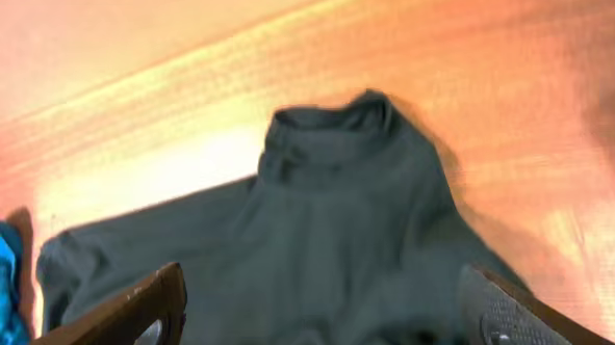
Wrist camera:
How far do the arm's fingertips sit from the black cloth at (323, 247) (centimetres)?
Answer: Distance is 23.5 centimetres.
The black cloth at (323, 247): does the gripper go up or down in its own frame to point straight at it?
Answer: The gripper should go down.
